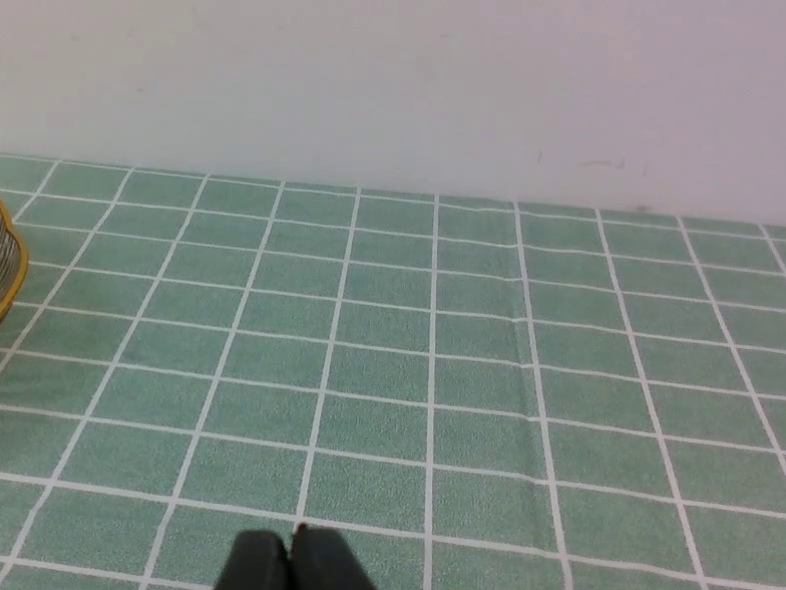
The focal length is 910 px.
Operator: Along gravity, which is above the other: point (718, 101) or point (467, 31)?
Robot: It's point (467, 31).
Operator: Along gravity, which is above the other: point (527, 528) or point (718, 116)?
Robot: Point (718, 116) is higher.
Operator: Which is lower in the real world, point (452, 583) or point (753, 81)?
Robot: It's point (452, 583).
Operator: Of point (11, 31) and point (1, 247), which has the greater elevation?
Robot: It's point (11, 31).
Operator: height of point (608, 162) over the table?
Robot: It's 3.1 cm up.
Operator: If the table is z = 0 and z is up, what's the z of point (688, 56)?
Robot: Its height is 9.7 cm.
